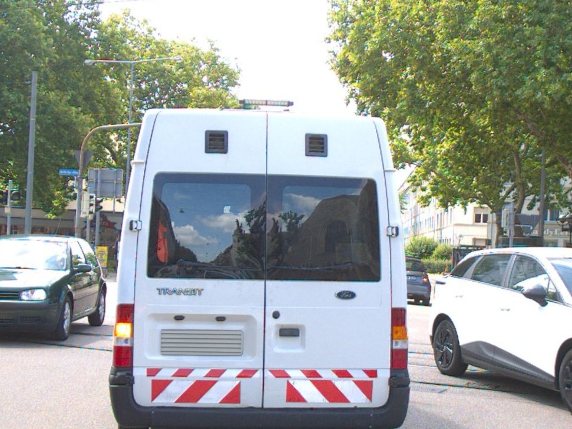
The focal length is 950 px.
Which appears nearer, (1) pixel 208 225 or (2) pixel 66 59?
(1) pixel 208 225

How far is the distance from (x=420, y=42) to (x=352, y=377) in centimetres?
2713

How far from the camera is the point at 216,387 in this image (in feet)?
19.0

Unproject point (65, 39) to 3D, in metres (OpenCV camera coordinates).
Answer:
(-12.55, -9.50, 54.78)

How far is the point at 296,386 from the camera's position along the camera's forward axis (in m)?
5.89

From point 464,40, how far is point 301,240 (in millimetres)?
23097

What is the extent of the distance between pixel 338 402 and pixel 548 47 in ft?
77.8

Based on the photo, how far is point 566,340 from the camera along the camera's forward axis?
30.3 ft

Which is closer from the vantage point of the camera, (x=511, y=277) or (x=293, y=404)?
(x=293, y=404)

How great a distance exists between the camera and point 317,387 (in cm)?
592

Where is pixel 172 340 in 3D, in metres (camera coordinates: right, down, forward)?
(-0.69, 0.73, 5.80)

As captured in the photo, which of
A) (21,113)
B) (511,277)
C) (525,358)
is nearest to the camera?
(525,358)

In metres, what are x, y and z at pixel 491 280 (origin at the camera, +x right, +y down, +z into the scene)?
(2.47, 0.76, 11.36)

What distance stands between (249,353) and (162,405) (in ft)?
1.99

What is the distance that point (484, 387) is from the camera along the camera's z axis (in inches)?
404

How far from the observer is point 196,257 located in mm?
8145

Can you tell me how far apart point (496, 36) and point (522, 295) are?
20.5 meters

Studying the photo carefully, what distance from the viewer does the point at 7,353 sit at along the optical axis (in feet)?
39.7

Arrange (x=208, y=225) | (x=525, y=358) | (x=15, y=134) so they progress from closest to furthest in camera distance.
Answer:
(x=208, y=225) < (x=525, y=358) < (x=15, y=134)

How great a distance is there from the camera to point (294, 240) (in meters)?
8.46

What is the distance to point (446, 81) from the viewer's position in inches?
1366

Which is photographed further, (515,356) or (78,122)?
(78,122)

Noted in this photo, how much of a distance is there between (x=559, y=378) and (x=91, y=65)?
41731 mm
